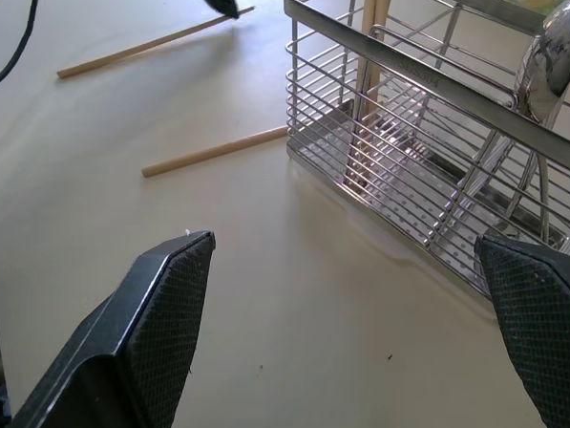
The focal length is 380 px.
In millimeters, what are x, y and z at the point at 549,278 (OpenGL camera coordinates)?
(51, -13, -72)

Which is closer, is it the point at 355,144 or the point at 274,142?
the point at 355,144

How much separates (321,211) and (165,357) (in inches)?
9.61

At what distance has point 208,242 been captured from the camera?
0.333 feet

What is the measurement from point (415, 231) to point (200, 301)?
224mm

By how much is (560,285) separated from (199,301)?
0.076 m

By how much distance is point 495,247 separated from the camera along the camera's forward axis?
9.4cm

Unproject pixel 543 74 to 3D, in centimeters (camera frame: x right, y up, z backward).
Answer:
(10.2, 5.5, -14.7)

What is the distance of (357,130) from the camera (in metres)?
0.255

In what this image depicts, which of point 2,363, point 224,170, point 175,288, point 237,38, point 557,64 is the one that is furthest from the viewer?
point 237,38

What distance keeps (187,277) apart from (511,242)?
0.254 ft

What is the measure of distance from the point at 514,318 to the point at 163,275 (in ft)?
0.252

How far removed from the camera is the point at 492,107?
0.160 metres

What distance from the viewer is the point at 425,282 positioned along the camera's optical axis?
26.7cm

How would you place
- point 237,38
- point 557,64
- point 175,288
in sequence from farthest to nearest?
point 237,38 → point 557,64 → point 175,288

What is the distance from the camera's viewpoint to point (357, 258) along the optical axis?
0.280 meters

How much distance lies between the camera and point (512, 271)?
0.279ft

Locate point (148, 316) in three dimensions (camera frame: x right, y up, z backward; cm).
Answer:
(-2.3, -1.8, -6.4)

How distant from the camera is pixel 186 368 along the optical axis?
0.079 meters

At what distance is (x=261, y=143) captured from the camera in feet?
1.158

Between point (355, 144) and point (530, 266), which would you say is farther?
point (355, 144)

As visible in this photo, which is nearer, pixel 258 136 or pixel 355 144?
pixel 355 144

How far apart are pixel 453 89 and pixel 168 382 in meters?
0.161
